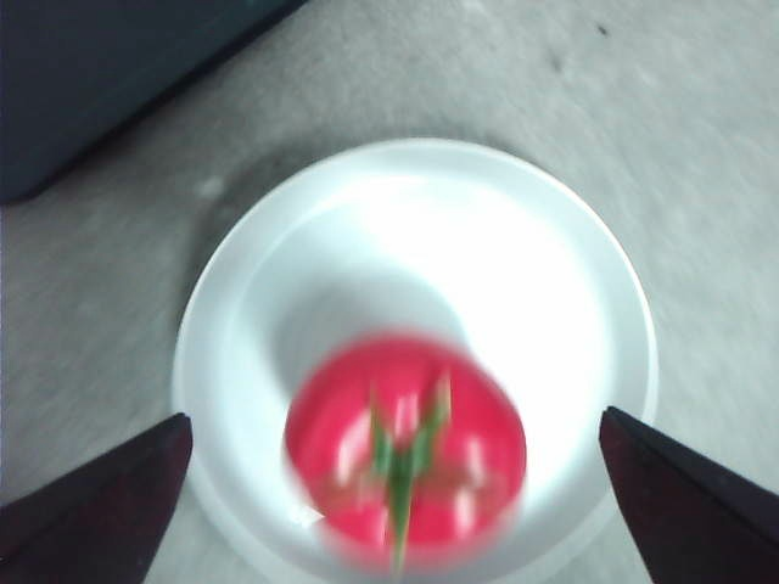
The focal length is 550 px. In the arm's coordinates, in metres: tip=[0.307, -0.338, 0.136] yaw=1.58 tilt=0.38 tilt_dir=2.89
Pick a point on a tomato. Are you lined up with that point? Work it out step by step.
Tomato: pixel (407, 453)
Going straight down, the gripper lands at: (388, 393)
Offset right in the image ≈ 0.005 m
Offset up in the image ≈ -0.017 m
Image right, in the arm's axes = (cos(yaw), sin(yaw)) = (cos(1.58), sin(1.58)) = (-0.009, 1.000)
Image up, in the arm's axes = (-sin(yaw), cos(yaw)) = (-1.000, -0.009)
Move = offset right × image right + offset up × image up = 0.005 × (-0.009, 1.000) + (-0.017) × (-1.000, -0.009) = (0.017, 0.005) m
New position = tip + move = (0.307, -0.338) + (0.017, 0.005) = (0.324, -0.333) m
Length of the move = √(0.017² + 0.005²) = 0.018 m
Lined up (within 0.02 m)? 0.018 < 0.02, so yes
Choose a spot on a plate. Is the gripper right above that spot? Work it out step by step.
Plate: pixel (486, 256)
Going straight down, the gripper lands at: (388, 393)
Offset right in the image ≈ 0.044 m
Offset up in the image ≈ 0.046 m
Image right, in the arm's axes = (cos(yaw), sin(yaw)) = (cos(1.58), sin(1.58)) = (-0.009, 1.000)
Image up, in the arm's axes = (-sin(yaw), cos(yaw)) = (-1.000, -0.009)
Move = offset right × image right + offset up × image up = 0.044 × (-0.009, 1.000) + 0.046 × (-1.000, -0.009) = (-0.046, 0.044) m
New position = tip + move = (0.307, -0.338) + (-0.046, 0.044) = (0.261, -0.294) m
Length of the move = √((-0.046)² + 0.044²) = 0.064 m
Lined up (within 0.02 m)? 0.064 ≥ 0.02, so no
